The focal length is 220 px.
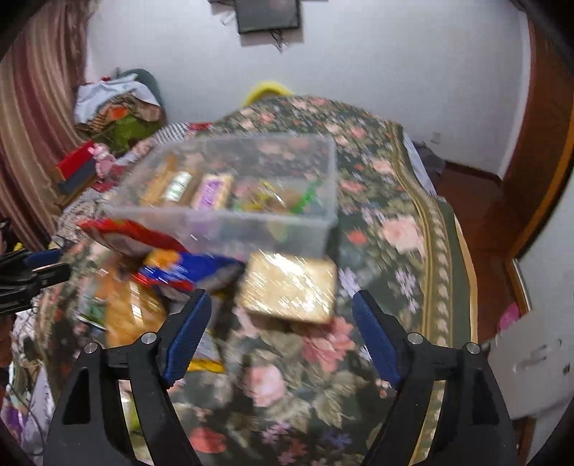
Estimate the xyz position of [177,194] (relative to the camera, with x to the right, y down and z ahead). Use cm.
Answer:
(-13.1, -5.5, 25.6)

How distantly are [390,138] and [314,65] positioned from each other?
104.2 centimetres

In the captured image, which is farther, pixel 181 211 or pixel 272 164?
pixel 272 164

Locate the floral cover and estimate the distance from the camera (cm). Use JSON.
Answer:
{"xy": [395, 229], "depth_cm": 22.7}

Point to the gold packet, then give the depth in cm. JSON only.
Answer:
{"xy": [289, 287], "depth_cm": 17.6}

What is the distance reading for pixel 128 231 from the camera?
14.6 centimetres

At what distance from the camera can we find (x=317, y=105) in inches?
24.74

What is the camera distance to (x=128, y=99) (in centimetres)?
106.5

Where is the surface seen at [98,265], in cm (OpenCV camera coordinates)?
(-25.7, 3.8, 23.3)

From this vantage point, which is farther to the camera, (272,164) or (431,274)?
(272,164)

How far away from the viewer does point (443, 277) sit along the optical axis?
0.616 feet

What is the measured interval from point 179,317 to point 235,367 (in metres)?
0.10

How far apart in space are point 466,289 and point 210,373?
0.27 m

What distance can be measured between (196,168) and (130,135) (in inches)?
57.23

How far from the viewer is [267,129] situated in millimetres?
550

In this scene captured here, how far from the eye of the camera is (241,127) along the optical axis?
1.791 feet

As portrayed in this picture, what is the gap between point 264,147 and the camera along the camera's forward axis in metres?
0.28

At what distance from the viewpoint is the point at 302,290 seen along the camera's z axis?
174mm

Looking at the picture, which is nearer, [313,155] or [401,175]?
[313,155]
